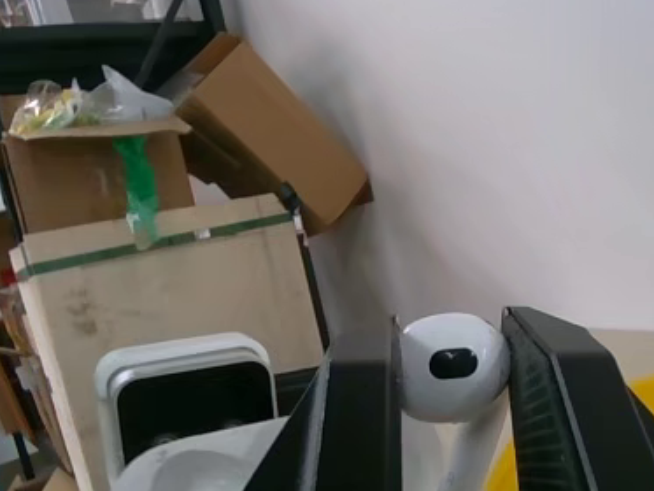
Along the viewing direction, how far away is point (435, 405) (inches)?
~3.6 inches.
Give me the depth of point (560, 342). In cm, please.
~7.9 centimetres.
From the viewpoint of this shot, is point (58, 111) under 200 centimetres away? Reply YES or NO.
YES.
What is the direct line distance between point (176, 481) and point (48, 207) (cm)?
~95.5 centimetres.
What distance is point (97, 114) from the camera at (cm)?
~101.5 centimetres.
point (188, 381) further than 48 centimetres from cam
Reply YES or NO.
NO.
